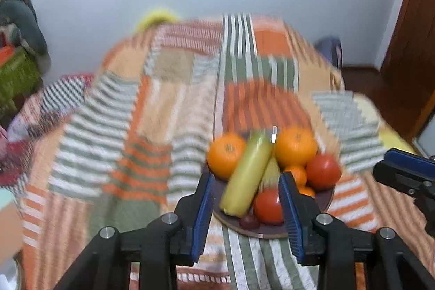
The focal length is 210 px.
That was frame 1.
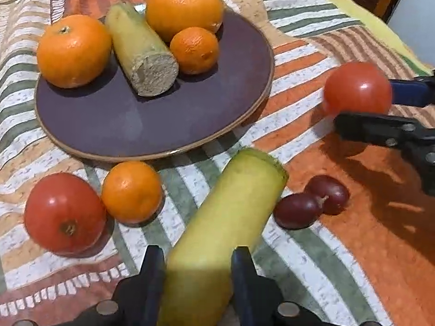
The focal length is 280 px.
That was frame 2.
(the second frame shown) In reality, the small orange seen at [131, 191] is 3.3 cm wide.
